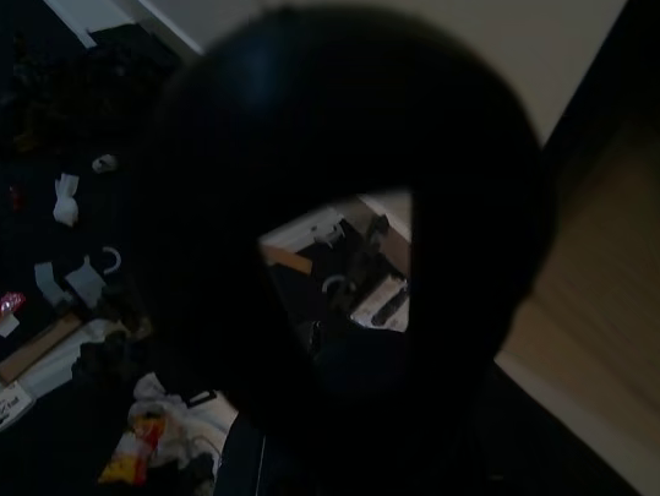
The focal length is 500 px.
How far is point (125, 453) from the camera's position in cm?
53.0

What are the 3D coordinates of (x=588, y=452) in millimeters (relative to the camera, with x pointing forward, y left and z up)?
(648, -337, -267)

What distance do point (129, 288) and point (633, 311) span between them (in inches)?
30.66

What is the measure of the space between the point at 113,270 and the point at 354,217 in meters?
0.367

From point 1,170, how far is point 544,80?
795mm

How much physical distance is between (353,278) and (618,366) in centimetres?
42.5

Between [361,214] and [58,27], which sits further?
[58,27]

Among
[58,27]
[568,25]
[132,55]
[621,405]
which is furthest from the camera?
[58,27]

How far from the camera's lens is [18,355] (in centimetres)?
61.1

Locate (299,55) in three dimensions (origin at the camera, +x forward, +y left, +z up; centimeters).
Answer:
(6.7, 0.4, 2.6)

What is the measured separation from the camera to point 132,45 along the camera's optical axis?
1027 millimetres

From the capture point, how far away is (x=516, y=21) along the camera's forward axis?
47.0 centimetres

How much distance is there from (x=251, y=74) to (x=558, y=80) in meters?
0.459

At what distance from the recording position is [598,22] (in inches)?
16.49

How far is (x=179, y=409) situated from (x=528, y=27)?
55.4 centimetres

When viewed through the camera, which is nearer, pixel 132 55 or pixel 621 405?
pixel 621 405

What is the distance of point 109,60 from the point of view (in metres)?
0.838

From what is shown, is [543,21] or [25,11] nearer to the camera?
[543,21]

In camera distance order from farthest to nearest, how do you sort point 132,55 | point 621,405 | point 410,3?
point 132,55
point 621,405
point 410,3

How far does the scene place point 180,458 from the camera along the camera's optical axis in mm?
562

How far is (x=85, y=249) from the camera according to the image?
28.16 inches

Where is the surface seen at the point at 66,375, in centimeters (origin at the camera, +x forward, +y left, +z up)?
(60.3, 32.2, -15.6)

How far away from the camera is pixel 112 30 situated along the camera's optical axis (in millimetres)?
1055
